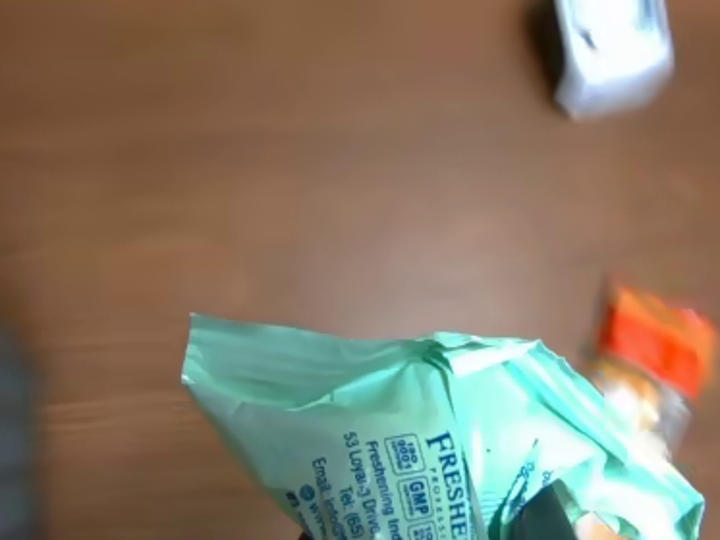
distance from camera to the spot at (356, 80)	55 cm
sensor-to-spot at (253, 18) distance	56 cm
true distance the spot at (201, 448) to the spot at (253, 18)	36 cm
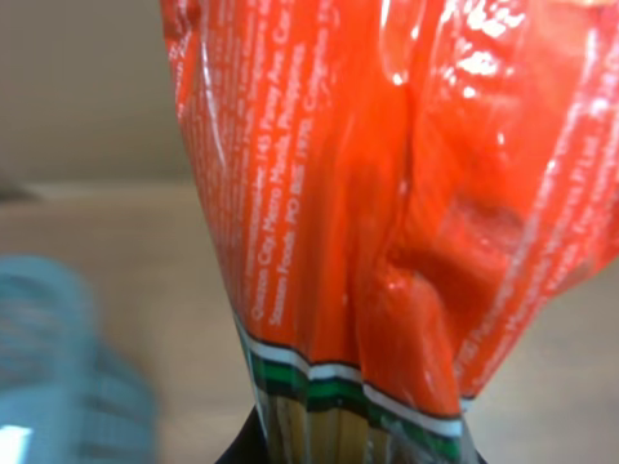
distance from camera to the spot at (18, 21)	47 cm
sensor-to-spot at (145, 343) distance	58 cm
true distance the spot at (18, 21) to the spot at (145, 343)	40 cm
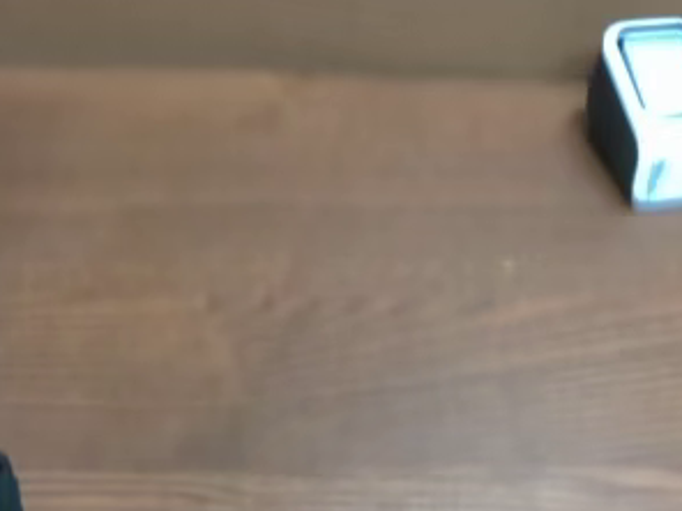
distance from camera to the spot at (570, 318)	48 cm
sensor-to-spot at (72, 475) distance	41 cm
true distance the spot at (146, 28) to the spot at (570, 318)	42 cm
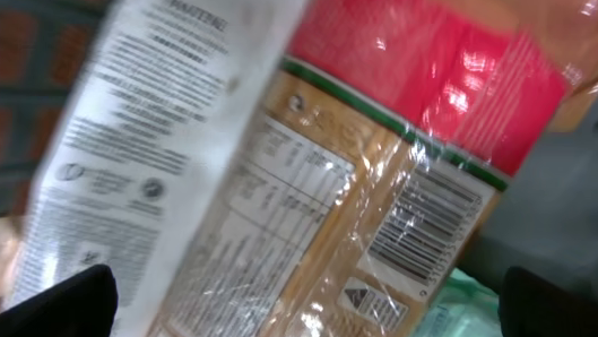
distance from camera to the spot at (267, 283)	12 cm
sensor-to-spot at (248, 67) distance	13 cm
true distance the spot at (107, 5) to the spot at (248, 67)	7 cm
